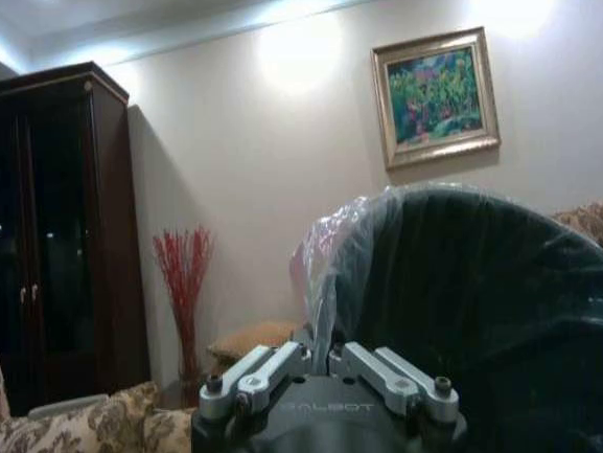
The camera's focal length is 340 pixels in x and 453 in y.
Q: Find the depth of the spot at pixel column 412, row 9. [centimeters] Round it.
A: It's 239 cm away.
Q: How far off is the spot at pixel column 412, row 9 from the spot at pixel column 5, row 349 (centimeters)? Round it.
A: Looks like 306 cm.
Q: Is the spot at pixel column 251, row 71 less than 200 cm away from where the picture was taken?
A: No
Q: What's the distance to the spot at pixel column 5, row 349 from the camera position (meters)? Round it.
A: It's about 1.94 m away.
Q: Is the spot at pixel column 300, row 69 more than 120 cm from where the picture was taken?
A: Yes
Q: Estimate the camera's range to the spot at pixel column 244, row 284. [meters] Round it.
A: It's 2.32 m away.
